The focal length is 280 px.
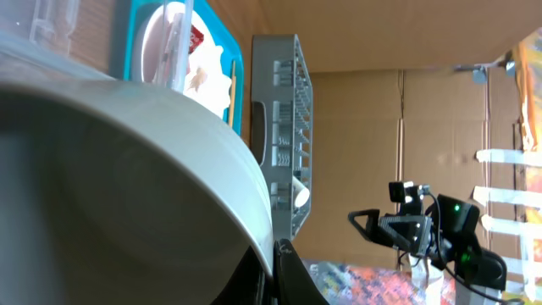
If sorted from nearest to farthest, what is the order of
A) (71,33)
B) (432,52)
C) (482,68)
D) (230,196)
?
1. (230,196)
2. (71,33)
3. (432,52)
4. (482,68)

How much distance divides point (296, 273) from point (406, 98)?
1188mm

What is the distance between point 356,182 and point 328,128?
0.250m

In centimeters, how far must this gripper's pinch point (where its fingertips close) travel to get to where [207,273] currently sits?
5.0

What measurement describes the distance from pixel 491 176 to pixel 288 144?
0.868 meters

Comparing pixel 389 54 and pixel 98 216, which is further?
pixel 389 54

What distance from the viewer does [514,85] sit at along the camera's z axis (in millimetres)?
1024

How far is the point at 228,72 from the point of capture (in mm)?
503

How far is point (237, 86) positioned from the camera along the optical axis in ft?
1.738

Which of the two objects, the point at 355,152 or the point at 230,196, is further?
the point at 355,152

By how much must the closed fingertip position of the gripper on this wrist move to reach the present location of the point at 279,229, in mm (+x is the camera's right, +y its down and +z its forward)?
(20, 137, 524)

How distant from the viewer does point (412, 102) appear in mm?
1093

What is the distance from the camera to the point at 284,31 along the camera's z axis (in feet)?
2.775

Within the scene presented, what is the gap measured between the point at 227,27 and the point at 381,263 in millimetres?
992

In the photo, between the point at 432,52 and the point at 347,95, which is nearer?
the point at 432,52

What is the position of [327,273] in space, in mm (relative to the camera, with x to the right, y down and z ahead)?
(222, 478, 1094)

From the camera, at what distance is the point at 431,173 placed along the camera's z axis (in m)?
1.053

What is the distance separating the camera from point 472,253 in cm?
49.6

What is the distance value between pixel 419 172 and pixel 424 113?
0.235 m

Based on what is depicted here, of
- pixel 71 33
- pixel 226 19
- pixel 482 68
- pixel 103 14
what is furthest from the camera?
pixel 482 68

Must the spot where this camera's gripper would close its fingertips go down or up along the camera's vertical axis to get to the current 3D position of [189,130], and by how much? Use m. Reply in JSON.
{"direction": "up", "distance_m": 0.040}

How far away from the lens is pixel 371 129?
1115 mm

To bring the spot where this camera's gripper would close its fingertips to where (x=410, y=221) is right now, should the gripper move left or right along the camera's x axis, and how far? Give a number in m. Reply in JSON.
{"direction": "right", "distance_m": 0.231}

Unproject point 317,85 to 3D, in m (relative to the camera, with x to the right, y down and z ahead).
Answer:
(0.194, -0.288, 1.176)

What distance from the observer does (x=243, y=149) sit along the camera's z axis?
3.65 inches

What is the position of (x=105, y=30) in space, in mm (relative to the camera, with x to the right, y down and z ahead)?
(-147, -108, 240)

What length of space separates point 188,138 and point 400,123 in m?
1.163
